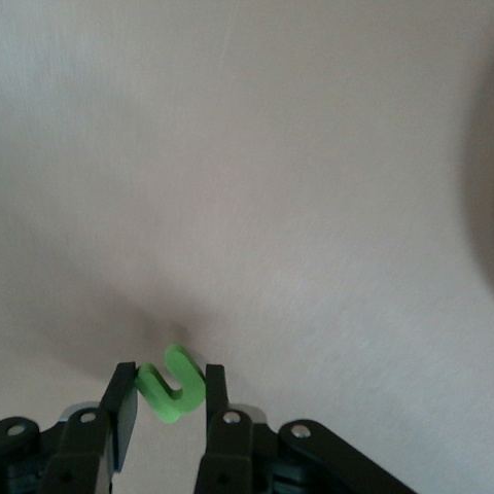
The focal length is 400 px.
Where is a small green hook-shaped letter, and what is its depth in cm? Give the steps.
Pixel: (162, 397)
Edges: (147, 401), (197, 366)
Span in pixels = √((197 − 147)² + (401 − 366)²) = 61 px
Actual span ≈ 2.3 cm
Distance = focal length × actual span / span in pixels = 400 × 2.3 / 61 = 15.1 cm
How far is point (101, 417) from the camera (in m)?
0.12
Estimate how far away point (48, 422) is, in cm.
17.3
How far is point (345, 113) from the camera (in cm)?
16.9
